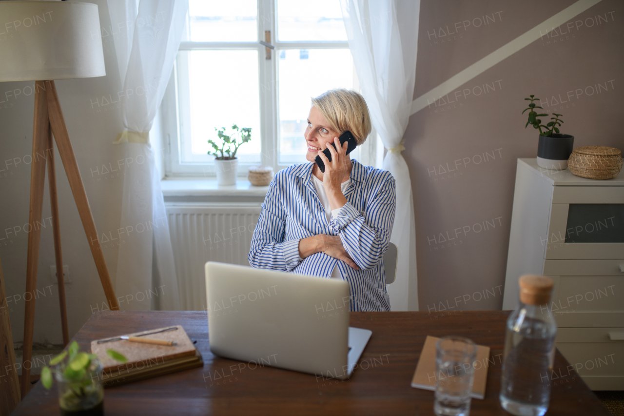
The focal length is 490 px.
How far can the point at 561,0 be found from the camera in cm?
241

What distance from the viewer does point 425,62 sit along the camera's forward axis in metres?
2.52

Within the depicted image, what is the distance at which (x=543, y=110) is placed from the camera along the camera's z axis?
2.53m

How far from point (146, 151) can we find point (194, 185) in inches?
14.8

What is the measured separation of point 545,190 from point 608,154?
29 centimetres

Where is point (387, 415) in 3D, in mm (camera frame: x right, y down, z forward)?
(163, 445, 1052)

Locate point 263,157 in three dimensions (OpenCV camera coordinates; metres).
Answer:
(-0.30, -0.30, 2.97)

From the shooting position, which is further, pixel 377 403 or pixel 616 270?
pixel 616 270

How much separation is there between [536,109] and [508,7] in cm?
54

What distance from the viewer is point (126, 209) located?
2576mm

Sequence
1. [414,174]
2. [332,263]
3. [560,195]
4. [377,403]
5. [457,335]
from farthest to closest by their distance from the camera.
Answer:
1. [414,174]
2. [560,195]
3. [332,263]
4. [457,335]
5. [377,403]

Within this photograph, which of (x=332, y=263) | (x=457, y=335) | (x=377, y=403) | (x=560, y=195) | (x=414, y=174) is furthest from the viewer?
(x=414, y=174)

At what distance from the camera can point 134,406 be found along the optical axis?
1.08m

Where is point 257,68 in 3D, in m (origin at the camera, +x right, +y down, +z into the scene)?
(-0.31, -0.81, 2.83)

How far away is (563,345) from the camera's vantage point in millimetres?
2367

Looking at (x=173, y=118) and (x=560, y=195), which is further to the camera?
(x=173, y=118)

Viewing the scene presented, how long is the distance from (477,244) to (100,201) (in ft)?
6.92

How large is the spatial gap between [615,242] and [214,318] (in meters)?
1.92

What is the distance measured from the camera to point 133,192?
8.41 ft

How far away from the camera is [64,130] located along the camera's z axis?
211 centimetres

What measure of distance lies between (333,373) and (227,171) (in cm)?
181

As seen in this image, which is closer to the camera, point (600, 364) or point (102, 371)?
point (102, 371)

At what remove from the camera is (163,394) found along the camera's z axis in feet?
3.70
